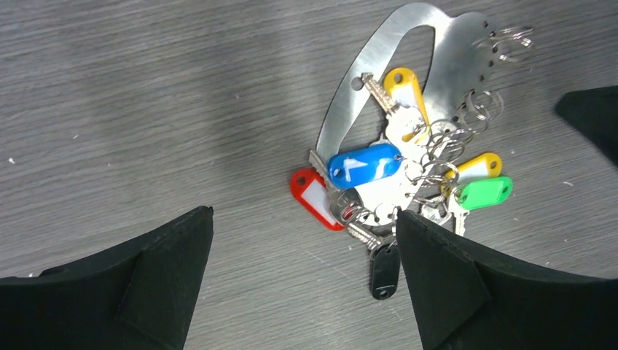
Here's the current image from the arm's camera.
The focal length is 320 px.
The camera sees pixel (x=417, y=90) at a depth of 20 cm.
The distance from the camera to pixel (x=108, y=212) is 19 cm.
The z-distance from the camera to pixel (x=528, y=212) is 25 cm.
